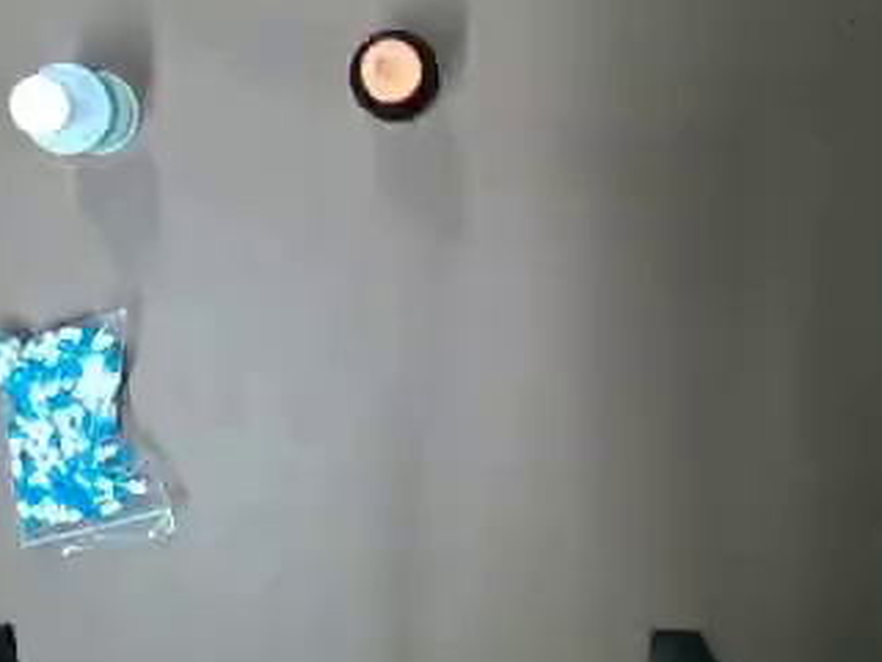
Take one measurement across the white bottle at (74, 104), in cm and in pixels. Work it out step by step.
Actual span ≈ 4.4 cm
Opposite edges: (74, 64), (74, 153)
Apparent span = 153 - 64 = 89 px
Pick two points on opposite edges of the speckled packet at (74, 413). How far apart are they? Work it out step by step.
Actual span ≈ 13.3 cm
Opposite edges: (57, 325), (100, 542)
Apparent span = √((100 - 57)² + (542 - 325)²) = 221 px
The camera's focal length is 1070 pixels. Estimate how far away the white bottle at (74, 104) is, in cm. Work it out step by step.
Distance from the camera = focal length · actual span / apparent span = 1070 · 4.4 / 89 = 52.9 cm
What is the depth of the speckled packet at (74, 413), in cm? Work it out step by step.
Distance from the camera = focal length · actual span / apparent span = 1070 · 13.3 / 221 = 64.4 cm
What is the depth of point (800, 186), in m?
0.601
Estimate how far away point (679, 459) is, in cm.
62.3
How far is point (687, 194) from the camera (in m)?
0.604
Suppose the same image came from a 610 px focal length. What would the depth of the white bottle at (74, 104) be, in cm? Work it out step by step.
Distance from the camera = focal length · actual span / apparent span = 610 · 4.4 / 89 = 30.2 cm
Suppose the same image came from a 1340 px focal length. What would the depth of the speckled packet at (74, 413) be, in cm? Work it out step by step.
Distance from the camera = focal length · actual span / apparent span = 1340 · 13.3 / 221 = 80.6 cm
